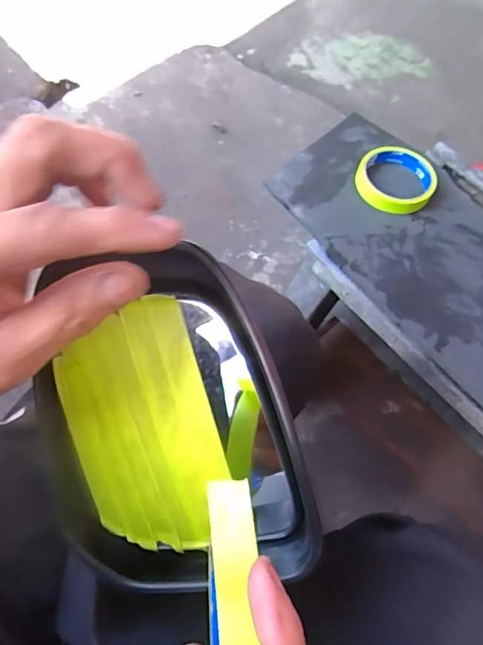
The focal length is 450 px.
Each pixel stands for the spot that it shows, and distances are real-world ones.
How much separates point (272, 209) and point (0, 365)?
0.806m

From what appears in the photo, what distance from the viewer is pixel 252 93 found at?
1.055 metres

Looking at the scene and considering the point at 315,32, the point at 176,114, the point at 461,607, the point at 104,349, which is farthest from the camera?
the point at 315,32

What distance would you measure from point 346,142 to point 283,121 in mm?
496

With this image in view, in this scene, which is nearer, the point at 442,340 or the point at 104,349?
the point at 104,349

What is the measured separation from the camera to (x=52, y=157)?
167 millimetres

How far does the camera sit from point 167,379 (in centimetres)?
25.2

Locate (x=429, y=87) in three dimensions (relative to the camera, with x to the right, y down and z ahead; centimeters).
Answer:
(49.2, -61.4, 118.4)

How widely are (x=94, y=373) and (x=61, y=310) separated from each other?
8.5 centimetres

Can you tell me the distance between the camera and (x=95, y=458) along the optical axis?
27.9 centimetres

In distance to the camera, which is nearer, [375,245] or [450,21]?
[375,245]

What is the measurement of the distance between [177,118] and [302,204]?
583 mm

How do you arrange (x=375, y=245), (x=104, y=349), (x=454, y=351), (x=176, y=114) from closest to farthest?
(x=104, y=349)
(x=454, y=351)
(x=375, y=245)
(x=176, y=114)

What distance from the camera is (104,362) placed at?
0.255 metres

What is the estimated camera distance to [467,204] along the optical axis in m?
0.538

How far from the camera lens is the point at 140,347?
0.815ft

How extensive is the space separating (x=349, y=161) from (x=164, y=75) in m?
0.691

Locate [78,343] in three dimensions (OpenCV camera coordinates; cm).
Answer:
(-9.1, 1.2, 25.3)

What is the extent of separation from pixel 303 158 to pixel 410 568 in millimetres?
464

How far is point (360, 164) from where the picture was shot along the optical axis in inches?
21.14

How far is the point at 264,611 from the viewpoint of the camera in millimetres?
157

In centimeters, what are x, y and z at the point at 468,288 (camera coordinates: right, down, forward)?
(24.2, -3.7, 48.3)

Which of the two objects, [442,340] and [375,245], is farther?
[375,245]
